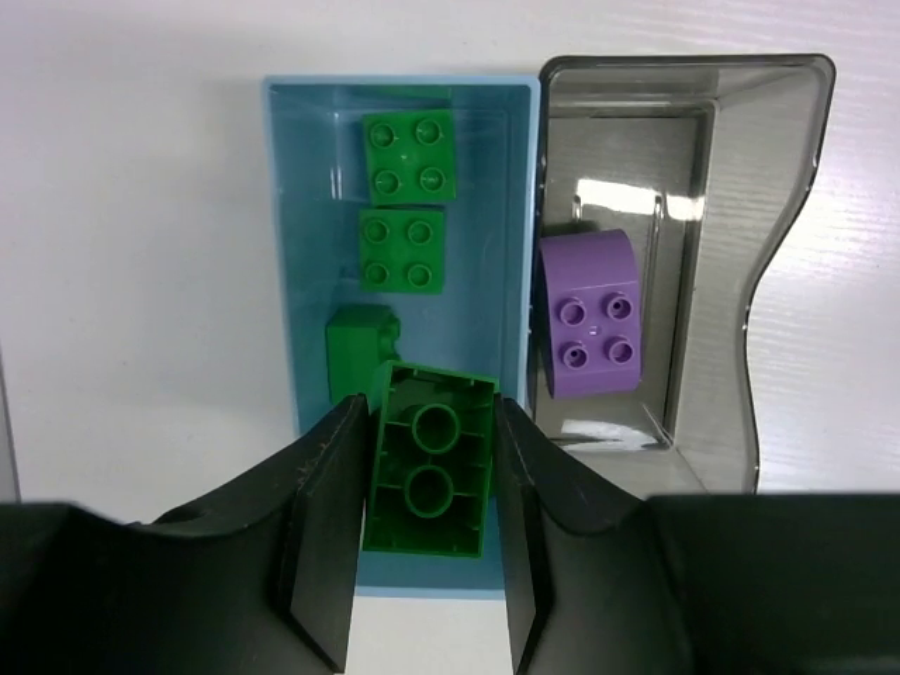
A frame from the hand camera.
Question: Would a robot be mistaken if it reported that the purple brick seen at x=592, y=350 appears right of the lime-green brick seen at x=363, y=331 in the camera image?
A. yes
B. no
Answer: B

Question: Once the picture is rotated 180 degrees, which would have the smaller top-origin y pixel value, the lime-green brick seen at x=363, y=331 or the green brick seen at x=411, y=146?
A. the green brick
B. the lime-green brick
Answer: B

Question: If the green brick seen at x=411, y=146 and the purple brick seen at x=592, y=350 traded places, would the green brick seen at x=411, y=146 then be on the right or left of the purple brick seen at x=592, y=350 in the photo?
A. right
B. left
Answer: A

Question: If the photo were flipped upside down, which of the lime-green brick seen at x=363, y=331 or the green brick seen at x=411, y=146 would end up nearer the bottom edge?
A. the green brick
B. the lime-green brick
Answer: A

